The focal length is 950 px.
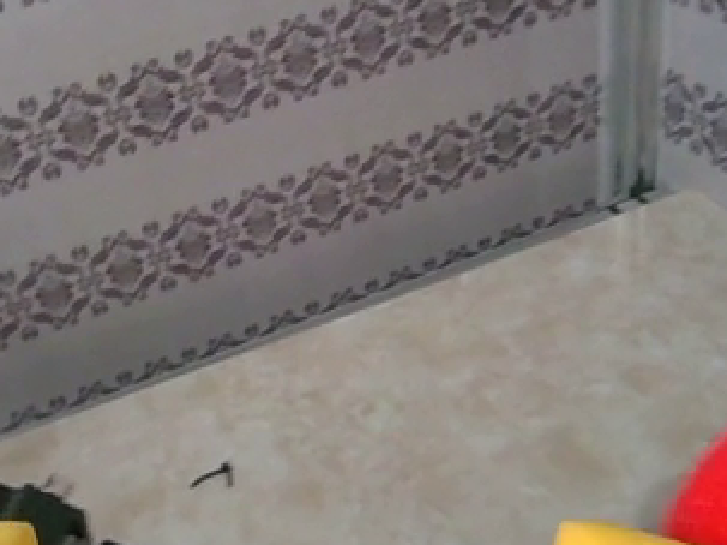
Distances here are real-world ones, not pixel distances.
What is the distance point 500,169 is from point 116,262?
0.36m

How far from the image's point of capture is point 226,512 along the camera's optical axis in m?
0.64

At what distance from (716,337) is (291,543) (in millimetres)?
347

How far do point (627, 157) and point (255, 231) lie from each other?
366 millimetres

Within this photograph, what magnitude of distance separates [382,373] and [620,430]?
17.7 centimetres

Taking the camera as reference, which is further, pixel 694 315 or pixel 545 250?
pixel 545 250

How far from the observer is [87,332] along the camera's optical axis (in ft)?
2.57

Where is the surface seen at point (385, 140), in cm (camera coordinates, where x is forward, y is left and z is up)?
(81.0, -1.8, 11.4)

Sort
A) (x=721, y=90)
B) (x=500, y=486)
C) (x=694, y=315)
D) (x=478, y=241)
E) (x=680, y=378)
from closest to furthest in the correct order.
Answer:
(x=500, y=486)
(x=680, y=378)
(x=694, y=315)
(x=721, y=90)
(x=478, y=241)

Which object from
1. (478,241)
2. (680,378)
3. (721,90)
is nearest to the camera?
(680,378)

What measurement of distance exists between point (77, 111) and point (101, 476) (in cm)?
26.7

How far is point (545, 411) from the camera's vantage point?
681 mm

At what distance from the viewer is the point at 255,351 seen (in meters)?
0.77

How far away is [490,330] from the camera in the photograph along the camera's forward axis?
758 mm

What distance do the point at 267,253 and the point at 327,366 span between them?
0.13m

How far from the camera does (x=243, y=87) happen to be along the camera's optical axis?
729 millimetres

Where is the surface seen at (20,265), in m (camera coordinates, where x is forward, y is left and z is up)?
(0.725, 0.270, 0.006)

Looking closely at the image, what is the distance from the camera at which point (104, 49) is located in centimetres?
66.5

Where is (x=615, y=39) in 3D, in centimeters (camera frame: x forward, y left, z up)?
(84.2, -22.2, 20.7)

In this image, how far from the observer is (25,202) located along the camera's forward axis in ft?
2.30

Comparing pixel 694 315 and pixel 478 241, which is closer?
pixel 694 315

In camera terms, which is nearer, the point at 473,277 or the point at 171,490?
the point at 171,490

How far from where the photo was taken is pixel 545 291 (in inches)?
31.01
